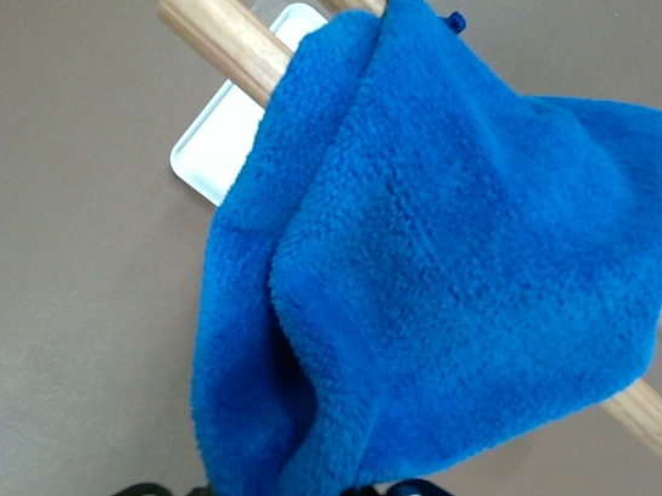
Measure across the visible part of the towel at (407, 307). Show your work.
Physical size ~ 10.3 cm
Edge pixels: (215, 212), (598, 403)
Size in pixels = sqrt((598 - 215)**2 + (403 - 212)**2) = 428 px
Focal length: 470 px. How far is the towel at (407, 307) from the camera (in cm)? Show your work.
Distance = focal length * physical size / size in pixels = 470 * 10.3 / 428 = 11.3 cm
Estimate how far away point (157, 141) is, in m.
0.23
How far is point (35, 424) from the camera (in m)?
0.23
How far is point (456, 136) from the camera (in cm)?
10.8
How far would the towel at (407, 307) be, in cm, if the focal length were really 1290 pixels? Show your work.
Distance = focal length * physical size / size in pixels = 1290 * 10.3 / 428 = 31.0 cm
